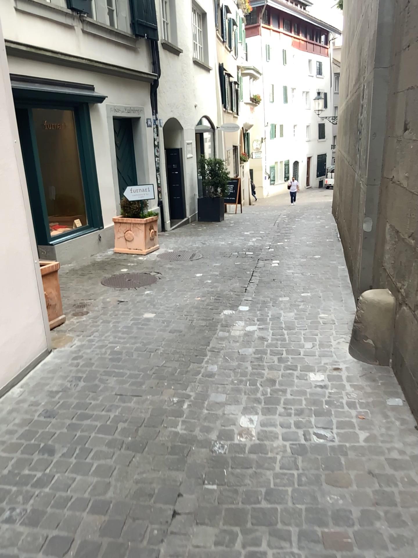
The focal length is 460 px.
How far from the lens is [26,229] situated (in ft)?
10.2

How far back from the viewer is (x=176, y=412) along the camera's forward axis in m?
2.72

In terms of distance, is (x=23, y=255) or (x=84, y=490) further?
(x=23, y=255)

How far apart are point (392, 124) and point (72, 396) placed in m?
2.90

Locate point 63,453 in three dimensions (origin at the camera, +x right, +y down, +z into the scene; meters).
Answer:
(-0.73, 0.91, 2.34)

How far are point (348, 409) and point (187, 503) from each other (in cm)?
111

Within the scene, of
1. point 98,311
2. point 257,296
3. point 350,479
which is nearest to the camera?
point 350,479

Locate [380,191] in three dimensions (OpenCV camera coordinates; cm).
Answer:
(134, -63, 358)

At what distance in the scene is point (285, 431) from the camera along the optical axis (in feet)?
8.14

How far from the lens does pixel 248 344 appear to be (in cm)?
364

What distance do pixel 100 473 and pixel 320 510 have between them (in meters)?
1.02

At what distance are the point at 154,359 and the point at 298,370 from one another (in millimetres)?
1044

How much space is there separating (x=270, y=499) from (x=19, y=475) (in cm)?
117

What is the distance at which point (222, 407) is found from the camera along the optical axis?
9.04 ft

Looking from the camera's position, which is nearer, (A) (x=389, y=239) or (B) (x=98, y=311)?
(A) (x=389, y=239)

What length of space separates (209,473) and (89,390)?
3.67ft

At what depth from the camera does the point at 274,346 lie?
3570mm

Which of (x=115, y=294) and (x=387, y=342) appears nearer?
(x=387, y=342)

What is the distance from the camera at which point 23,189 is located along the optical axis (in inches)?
124

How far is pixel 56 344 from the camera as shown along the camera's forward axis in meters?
3.64

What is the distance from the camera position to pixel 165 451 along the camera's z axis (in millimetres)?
2361

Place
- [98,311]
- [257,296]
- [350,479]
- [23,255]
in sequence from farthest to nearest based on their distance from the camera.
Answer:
[257,296], [98,311], [23,255], [350,479]

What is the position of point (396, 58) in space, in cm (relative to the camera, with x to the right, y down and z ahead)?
(133, -151, 327)
